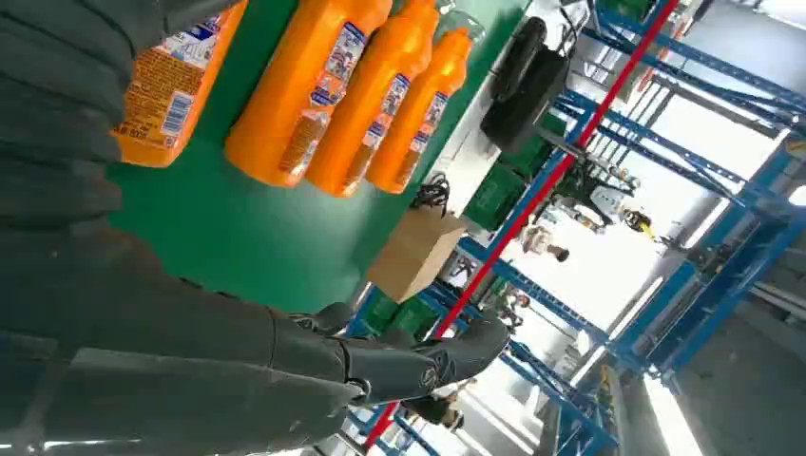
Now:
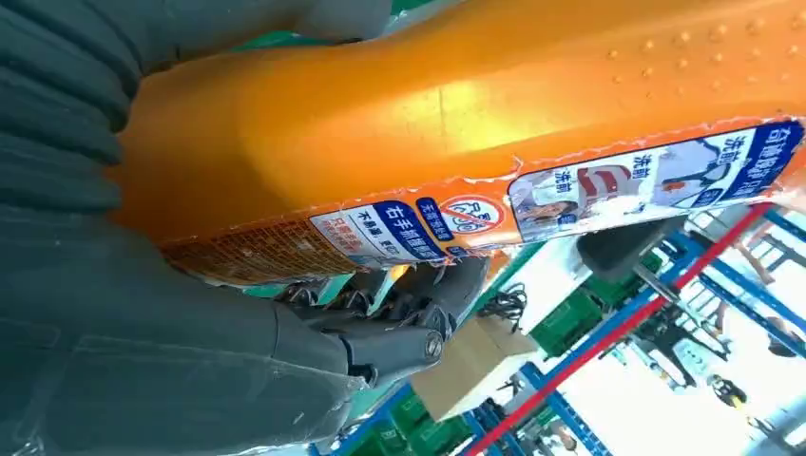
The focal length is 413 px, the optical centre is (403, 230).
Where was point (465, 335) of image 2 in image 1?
[403, 227]
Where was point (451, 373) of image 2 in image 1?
[401, 262]
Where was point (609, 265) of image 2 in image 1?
[510, 139]
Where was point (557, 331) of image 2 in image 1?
[490, 208]
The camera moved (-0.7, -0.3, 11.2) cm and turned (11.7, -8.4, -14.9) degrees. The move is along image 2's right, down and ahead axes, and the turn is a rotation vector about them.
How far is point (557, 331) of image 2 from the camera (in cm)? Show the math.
Match in image 1: (490, 208)
Lens distortion: small
Without the rotation = (490, 208) rotated by (-11.7, 8.4, 14.9) degrees = (549, 326)
Shift in x = 549 - 557 = -8 px, too small to triangulate
Depth by eye ≈ 216.7 cm
